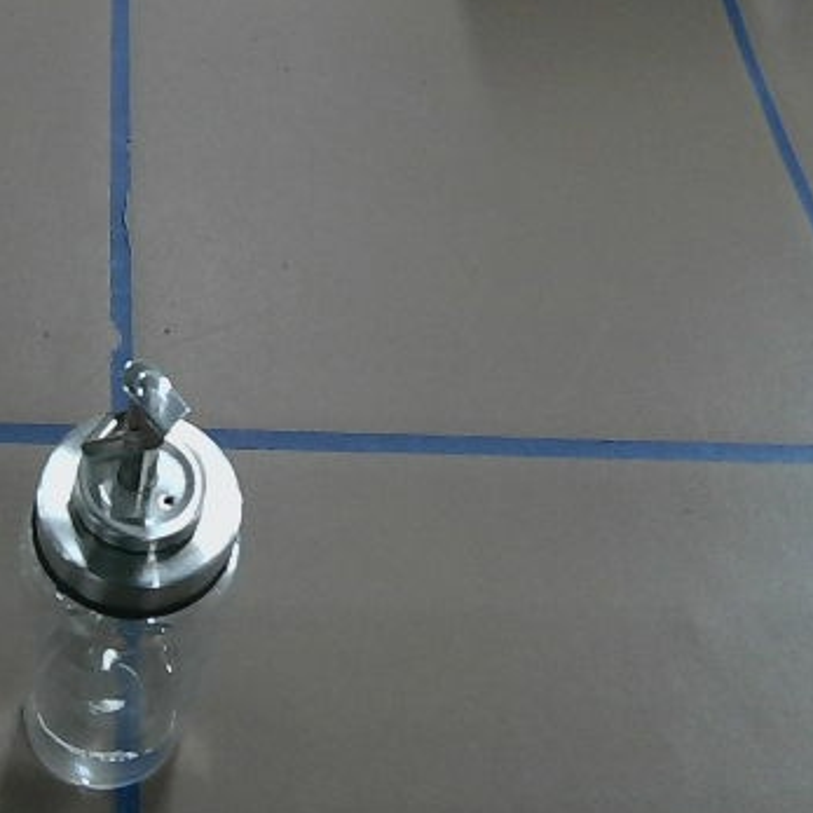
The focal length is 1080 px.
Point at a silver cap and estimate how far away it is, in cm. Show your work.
Location: (141, 500)
Edge pixels: (64, 438), (220, 576)
Apparent span = √((220 - 64)² + (576 - 438)²) = 208 px
Actual span ≈ 5.2 cm
Depth = focal length × actual span / apparent span = 1080 × 5.2 / 208 = 27.0 cm
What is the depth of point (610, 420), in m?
0.523
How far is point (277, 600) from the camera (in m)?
0.442
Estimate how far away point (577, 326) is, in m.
0.550
